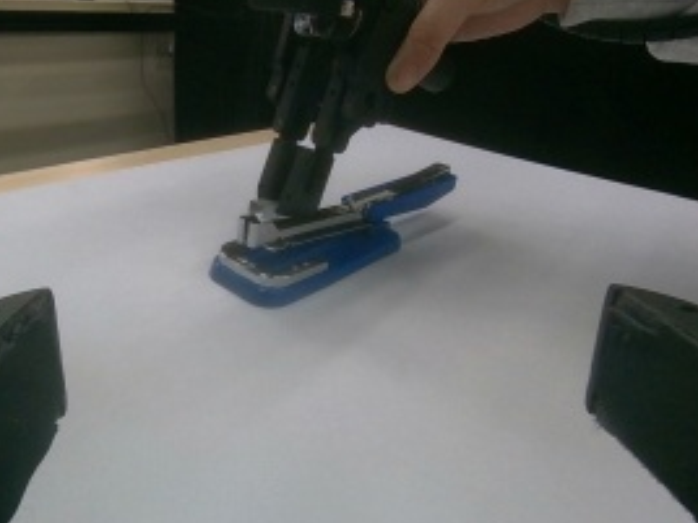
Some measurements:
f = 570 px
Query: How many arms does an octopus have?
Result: An octopus has eight arms.
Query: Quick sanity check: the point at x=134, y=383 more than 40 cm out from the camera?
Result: no
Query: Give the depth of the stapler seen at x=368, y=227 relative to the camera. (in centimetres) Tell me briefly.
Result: The stapler seen at x=368, y=227 sits 38.2 cm from the camera.
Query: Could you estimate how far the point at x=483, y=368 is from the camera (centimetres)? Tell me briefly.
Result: The point at x=483, y=368 sits 28.7 cm from the camera.
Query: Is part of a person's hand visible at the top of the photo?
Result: Yes, it is
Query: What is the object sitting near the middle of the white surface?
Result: A blue stapler
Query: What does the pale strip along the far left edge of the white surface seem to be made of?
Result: It seems to be made of wood.
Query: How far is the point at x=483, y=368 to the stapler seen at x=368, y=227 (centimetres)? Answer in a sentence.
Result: The segment joining the point at x=483, y=368 and the stapler seen at x=368, y=227 has a length of 13.1 cm.
